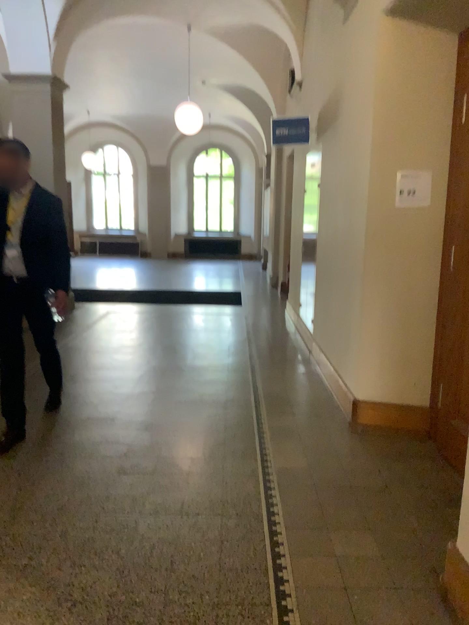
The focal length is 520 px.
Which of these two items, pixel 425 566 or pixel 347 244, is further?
pixel 347 244

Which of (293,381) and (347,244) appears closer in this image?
(347,244)

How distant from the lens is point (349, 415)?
12.0ft

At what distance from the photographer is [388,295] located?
11.4 feet

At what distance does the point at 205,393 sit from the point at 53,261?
164 cm

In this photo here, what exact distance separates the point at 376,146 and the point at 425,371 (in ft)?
4.96

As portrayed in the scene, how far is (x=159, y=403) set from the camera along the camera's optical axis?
13.3ft

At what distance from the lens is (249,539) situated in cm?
234

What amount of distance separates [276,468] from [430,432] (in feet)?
3.66

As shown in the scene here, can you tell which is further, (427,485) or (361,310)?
(361,310)

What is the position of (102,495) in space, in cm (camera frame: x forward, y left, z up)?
(270, 68, -98)

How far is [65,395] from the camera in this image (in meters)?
4.10

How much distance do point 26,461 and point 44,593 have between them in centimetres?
118

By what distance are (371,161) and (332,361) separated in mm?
1909

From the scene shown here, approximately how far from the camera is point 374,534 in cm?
239

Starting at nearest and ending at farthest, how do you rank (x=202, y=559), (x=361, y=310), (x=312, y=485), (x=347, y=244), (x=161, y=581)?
(x=161, y=581)
(x=202, y=559)
(x=312, y=485)
(x=361, y=310)
(x=347, y=244)

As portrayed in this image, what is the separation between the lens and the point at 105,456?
3.14 metres

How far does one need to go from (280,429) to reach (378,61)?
249cm

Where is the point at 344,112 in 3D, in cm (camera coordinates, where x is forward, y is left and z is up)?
(399, -85, 148)

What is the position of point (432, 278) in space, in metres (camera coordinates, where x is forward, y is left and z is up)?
(3.38, -1.29, 0.18)

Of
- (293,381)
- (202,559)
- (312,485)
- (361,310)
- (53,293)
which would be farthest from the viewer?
(293,381)

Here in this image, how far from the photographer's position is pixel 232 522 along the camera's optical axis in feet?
8.11

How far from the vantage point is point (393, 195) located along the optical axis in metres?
3.34
